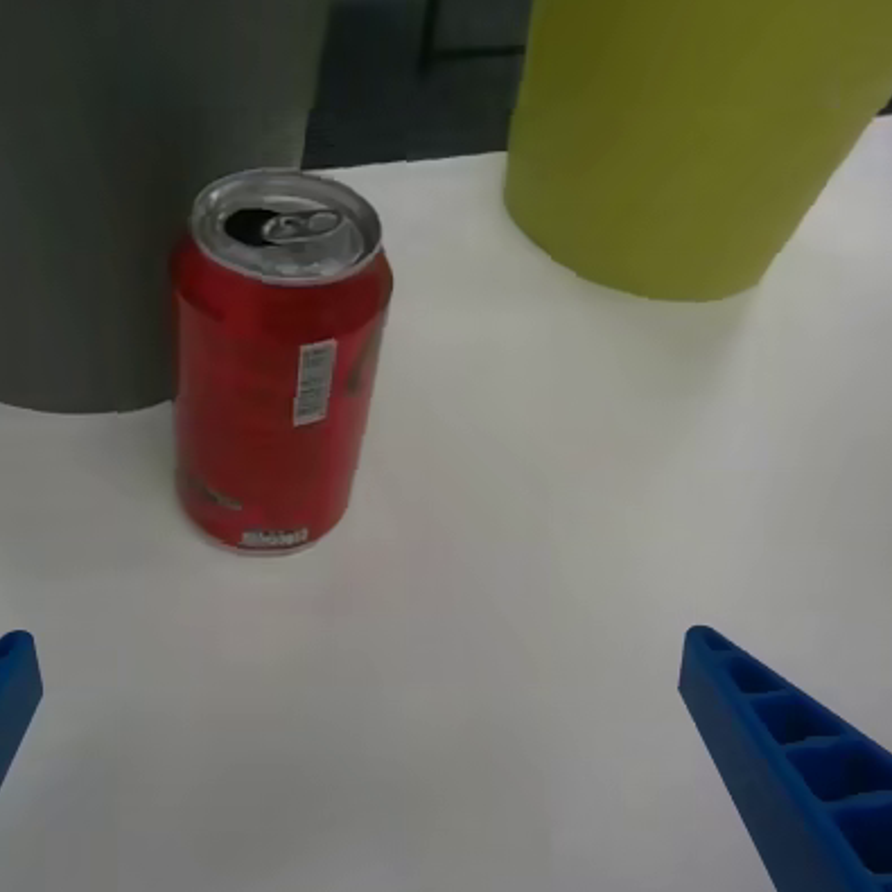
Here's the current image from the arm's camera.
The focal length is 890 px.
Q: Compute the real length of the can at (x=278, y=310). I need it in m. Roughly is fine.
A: About 0.13 m
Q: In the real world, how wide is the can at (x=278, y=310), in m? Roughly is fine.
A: About 0.06 m
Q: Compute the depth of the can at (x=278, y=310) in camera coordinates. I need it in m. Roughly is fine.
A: About 0.24 m
